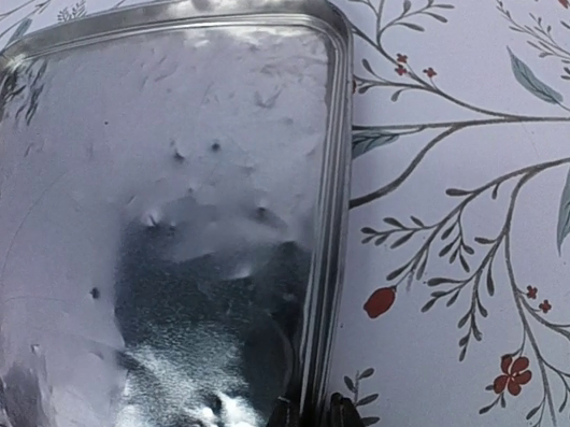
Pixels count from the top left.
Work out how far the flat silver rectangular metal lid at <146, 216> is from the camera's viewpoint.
115 mm
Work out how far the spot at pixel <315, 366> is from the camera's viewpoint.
95 mm
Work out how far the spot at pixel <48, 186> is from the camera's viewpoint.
126 mm
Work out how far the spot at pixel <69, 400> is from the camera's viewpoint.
106 mm
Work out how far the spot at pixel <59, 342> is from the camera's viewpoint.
111 mm
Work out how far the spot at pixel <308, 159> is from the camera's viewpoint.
109 mm
